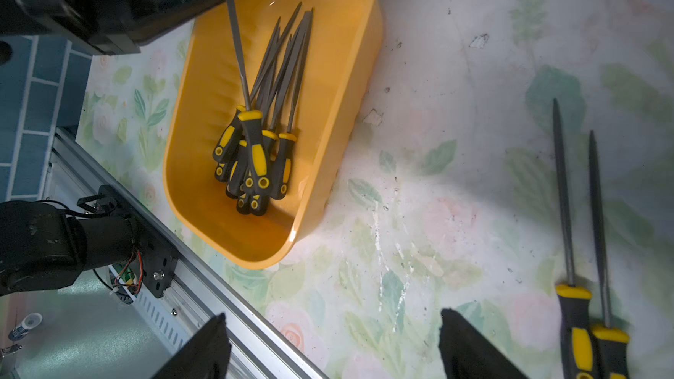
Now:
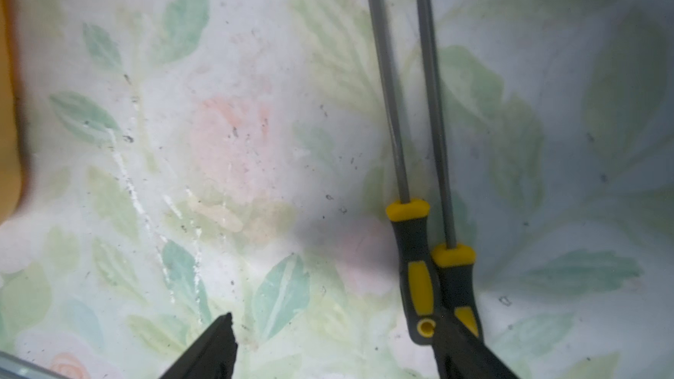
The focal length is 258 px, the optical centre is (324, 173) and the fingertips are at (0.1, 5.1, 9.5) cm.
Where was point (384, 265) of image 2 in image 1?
[546, 326]
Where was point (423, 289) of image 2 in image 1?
[584, 349]
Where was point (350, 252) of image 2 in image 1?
[520, 311]
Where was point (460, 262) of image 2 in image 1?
[616, 339]
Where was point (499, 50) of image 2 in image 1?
[650, 207]
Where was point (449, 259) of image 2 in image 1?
[606, 335]
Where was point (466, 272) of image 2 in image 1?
[621, 348]
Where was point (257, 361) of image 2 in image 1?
[428, 372]
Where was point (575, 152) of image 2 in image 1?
out of view
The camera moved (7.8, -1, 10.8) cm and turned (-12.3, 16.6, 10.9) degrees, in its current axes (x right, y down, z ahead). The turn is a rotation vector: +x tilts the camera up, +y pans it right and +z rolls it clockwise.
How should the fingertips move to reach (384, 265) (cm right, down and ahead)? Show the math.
Match in image 1: (546, 326)
Lens distortion: small
Corrected for the turn = (546, 326) rotated by (12.3, -16.6, -10.9) degrees = (443, 213)
Parallax in x = 443 − 384 = 59 px
Pixels from centre = 443 − 324 = 119 px
Depth = (focal length × move right − pixels from centre × move ahead) / parallax = (258 × 7.8 − 119 × 10.8) / 59 = (2012.4 − 1285.2) / 59 = 727.2 / 59 = 12.3 cm
Right of the camera ≈ 2.8 cm
Down from the camera ≈ 4.1 cm
Offset = (right, down, depth) − fingertips = (2.8, 4.1, 12.3) − (0.1, 5.1, 9.5) = (2.7, -1.0, 2.8) cm
Between the fingers? no
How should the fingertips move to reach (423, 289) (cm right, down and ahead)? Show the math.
Match in image 1: (584, 349)
Lens distortion: small, but non-square pixels can throw off triangulation
Depth by eye ≈ 10.6 cm
Right of the camera ≈ 4.1 cm
Down from the camera ≈ 4.4 cm
Offset = (right, down, depth) − fingertips = (4.1, 4.4, 10.6) − (0.1, 5.1, 9.5) = (4.0, -0.7, 1.1) cm
Between the fingers? maybe
